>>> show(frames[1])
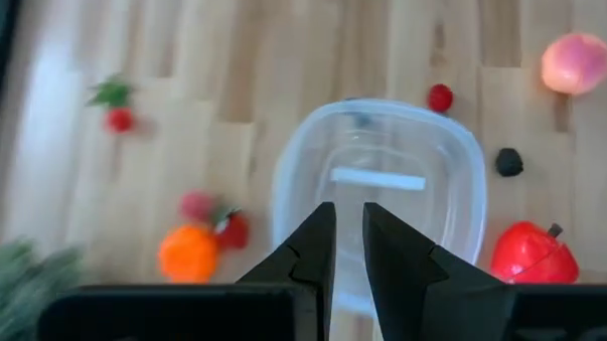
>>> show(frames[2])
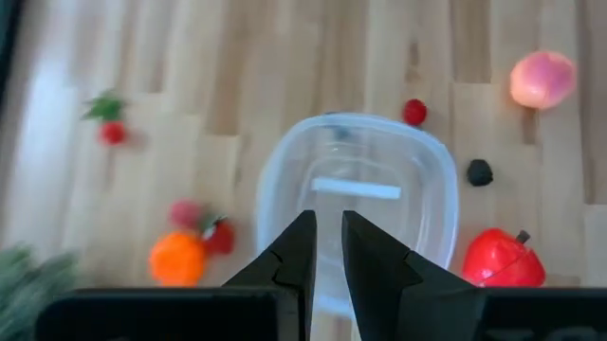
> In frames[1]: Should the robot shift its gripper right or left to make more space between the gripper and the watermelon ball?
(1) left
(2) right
(2) right
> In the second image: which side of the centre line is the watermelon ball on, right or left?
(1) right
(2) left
(2) left
